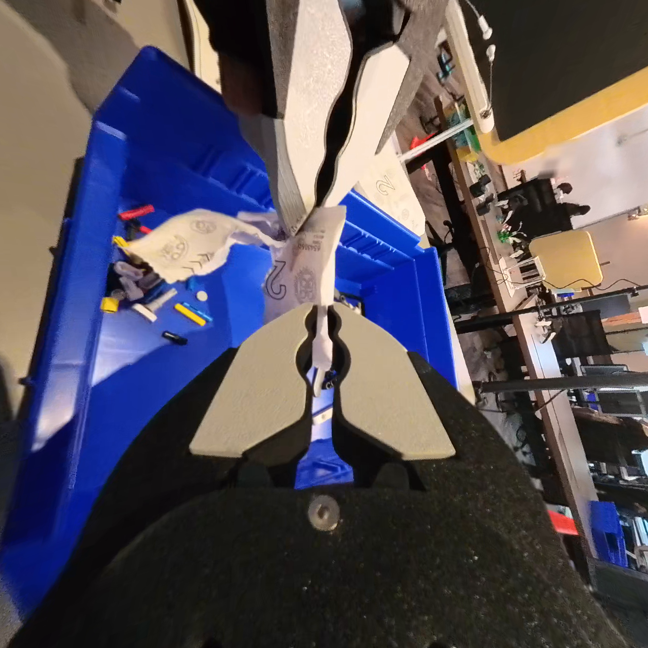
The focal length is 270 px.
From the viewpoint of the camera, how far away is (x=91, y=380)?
157 mm

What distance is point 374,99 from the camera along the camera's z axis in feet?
0.42

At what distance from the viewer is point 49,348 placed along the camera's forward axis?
116mm

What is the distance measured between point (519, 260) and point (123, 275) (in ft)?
7.48

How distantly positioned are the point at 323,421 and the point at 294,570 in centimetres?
22.4

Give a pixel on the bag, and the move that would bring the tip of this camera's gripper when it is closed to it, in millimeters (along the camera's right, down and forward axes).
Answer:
(308, 269), offset (-8, -20, 1)

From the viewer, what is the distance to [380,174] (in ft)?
1.45

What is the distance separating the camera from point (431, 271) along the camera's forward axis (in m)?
0.30

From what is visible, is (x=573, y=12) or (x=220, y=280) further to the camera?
(x=573, y=12)

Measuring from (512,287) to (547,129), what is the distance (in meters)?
1.49

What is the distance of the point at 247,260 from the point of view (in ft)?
0.82

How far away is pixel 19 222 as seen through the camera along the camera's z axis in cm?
15.4

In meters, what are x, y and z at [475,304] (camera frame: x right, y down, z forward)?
(1.026, -0.130, 1.847)

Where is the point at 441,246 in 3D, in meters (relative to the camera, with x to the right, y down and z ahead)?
(1.034, -0.676, 2.384)

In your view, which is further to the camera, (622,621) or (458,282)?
(458,282)

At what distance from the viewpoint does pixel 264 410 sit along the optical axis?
0.241 feet

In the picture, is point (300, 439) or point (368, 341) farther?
point (368, 341)

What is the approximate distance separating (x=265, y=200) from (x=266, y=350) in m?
0.15

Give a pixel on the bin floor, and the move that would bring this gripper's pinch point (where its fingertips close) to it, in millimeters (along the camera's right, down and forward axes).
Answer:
(63, 351), offset (-113, 20, -26)
